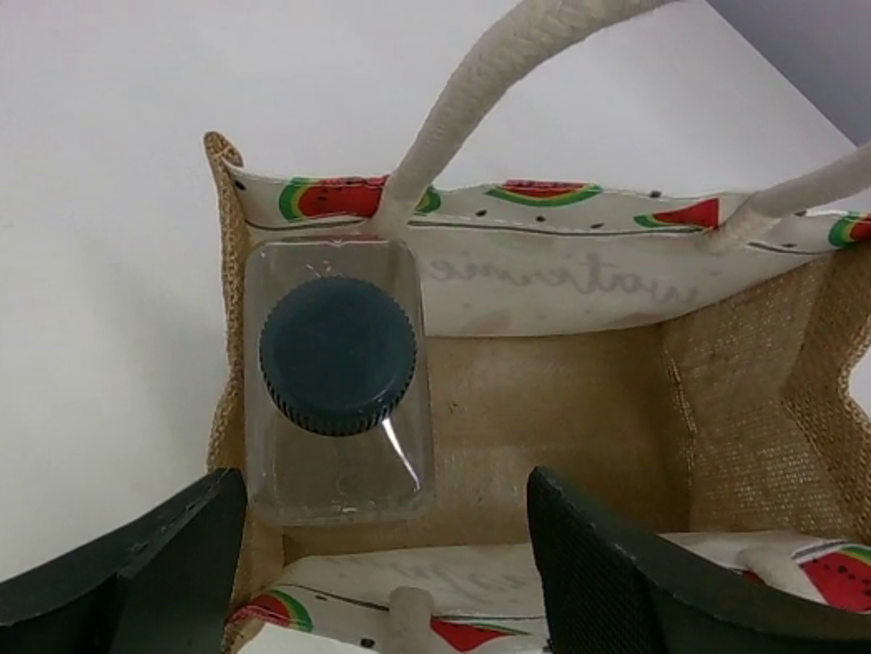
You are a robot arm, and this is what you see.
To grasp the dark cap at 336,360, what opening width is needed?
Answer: 3.5 cm.
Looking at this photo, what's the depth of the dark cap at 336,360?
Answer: 14.5 cm.
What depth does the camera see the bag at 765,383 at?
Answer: 23.0 cm.
